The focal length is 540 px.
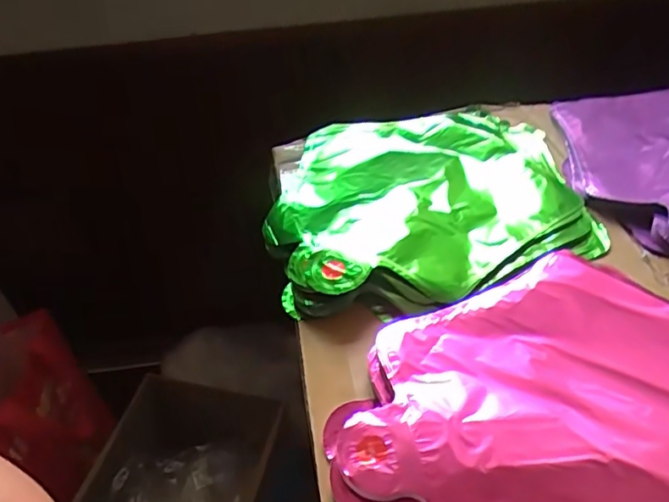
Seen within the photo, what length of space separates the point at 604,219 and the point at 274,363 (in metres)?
0.876

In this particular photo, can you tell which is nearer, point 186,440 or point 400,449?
point 400,449

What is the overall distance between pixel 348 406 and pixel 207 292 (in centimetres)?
81.8

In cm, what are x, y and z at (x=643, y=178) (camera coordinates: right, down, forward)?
(26.0, -6.1, 45.6)

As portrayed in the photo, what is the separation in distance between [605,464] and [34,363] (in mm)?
858

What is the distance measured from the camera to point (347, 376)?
12.95 inches

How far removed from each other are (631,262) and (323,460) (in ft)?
0.861

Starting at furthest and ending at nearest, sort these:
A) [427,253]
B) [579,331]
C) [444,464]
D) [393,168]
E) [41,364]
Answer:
1. [41,364]
2. [393,168]
3. [427,253]
4. [579,331]
5. [444,464]

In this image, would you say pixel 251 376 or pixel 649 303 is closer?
pixel 649 303

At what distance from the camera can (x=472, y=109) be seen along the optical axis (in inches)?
22.15

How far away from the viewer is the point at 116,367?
4.332 ft

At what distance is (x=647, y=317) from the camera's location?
33.5 centimetres

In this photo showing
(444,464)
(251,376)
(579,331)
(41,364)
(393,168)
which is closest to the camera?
(444,464)

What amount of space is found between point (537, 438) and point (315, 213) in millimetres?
237

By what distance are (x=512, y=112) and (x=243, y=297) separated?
2.337ft

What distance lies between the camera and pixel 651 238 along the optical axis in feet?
1.324

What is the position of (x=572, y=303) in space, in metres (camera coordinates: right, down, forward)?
(0.153, 0.033, 0.347)

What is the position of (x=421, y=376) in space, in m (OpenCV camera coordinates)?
(0.049, 0.071, 0.308)

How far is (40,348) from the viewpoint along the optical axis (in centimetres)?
87.0

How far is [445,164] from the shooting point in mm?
499

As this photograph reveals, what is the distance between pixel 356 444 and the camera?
0.274 m

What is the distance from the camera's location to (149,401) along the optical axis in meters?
0.844

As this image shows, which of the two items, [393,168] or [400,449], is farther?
[393,168]
